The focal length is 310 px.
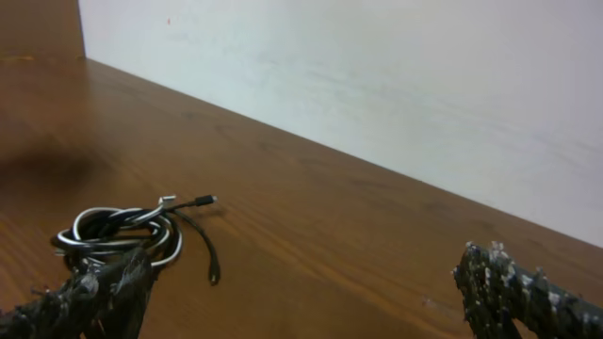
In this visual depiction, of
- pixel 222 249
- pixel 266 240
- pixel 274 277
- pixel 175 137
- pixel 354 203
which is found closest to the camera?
pixel 274 277

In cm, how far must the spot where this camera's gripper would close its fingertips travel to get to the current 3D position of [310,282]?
25.3

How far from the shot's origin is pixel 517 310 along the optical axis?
0.218ft

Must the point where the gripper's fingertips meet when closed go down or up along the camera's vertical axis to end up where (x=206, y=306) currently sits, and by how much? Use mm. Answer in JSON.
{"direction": "down", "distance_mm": 96}

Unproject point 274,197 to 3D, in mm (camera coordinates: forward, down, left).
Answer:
(462, 44, 36)

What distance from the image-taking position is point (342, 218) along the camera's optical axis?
0.442 meters

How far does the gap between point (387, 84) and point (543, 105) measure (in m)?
0.245

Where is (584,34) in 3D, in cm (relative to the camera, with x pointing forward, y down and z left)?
(42.8, -18.8, -40.3)

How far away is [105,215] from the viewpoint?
33.4cm

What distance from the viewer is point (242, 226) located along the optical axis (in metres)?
0.392

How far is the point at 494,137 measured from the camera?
1.715 ft

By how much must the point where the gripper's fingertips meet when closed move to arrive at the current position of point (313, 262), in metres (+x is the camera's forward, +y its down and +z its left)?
(0.264, 0.076, -0.017)

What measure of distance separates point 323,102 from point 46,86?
0.631 m

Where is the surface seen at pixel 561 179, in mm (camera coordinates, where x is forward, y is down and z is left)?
(502, 19, -435)

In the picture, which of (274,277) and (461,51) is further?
(461,51)

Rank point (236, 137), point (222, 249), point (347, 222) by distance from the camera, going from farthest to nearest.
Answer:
1. point (236, 137)
2. point (347, 222)
3. point (222, 249)

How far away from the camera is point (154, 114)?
657 millimetres

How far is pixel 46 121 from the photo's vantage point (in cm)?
54.9

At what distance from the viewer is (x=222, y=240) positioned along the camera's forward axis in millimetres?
364

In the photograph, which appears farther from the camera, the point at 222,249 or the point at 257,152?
the point at 257,152

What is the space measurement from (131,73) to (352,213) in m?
0.776

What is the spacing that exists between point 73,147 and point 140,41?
1.470ft

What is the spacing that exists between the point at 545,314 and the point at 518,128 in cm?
55.1

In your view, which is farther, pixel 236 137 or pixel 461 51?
pixel 236 137

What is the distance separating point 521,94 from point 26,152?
2.527 feet

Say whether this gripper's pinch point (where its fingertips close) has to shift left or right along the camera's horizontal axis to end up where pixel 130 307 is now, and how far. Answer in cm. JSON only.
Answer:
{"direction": "left", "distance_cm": 4.8}

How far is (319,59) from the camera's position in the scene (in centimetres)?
61.1
